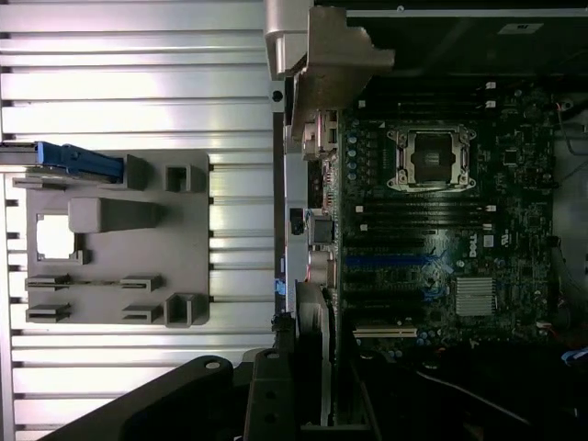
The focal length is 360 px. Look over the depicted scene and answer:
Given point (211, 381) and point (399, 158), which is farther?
point (399, 158)

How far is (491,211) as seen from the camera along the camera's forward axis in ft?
1.354

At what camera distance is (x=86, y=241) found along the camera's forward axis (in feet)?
1.412

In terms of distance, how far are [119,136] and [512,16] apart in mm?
410

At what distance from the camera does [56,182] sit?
0.406 meters

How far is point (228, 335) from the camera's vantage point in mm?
440

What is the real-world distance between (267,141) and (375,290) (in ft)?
0.705

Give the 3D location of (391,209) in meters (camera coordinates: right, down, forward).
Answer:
(0.113, -0.018, 0.412)

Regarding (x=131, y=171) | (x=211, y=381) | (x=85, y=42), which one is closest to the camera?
(x=211, y=381)

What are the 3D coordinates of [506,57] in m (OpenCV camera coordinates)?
(0.214, -0.168, 0.358)

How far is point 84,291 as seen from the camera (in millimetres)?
432

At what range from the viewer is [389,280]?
1.371 ft

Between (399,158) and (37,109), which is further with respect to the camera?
(37,109)

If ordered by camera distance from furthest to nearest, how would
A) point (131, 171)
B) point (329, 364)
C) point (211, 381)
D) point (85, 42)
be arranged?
point (85, 42), point (131, 171), point (329, 364), point (211, 381)

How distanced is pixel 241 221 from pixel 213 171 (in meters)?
0.069

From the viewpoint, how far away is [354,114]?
1.341 ft

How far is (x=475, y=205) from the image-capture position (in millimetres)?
412

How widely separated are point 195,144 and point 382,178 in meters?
0.224

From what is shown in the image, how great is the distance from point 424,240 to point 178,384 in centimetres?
37.2

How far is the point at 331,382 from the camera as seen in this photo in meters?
0.120

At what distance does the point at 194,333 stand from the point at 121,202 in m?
0.191

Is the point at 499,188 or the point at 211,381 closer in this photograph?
the point at 211,381

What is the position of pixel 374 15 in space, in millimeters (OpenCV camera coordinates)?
(59, -153, 261)
